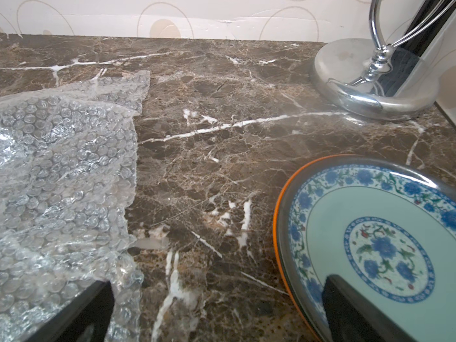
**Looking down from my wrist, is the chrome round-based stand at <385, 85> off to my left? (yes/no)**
No

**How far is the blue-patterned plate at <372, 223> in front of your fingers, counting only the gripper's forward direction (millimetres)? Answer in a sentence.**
Counting only the direction the gripper points, the blue-patterned plate at <372, 223> is ahead of the jaw tips by 65 millimetres.

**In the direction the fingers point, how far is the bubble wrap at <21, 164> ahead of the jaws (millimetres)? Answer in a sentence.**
For the fingertips to be even with the bubble wrap at <21, 164>, the arm must advance 127 millimetres.

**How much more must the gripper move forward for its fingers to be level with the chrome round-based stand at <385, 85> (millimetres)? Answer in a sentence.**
The remaining forward travel before the fingers are even with the chrome round-based stand at <385, 85> is 203 millimetres.

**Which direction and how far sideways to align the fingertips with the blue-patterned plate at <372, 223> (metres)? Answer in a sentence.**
To line the gripper up with the blue-patterned plate at <372, 223>, it needs to move 0.114 metres to the right.

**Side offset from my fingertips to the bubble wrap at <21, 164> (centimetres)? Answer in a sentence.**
Lining my fingers up with the bubble wrap at <21, 164> takes a sideways move of 19.5 centimetres to the left.

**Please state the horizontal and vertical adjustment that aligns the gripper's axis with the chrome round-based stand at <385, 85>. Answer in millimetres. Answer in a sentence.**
Move the gripper 193 millimetres to the right and 53 millimetres up.

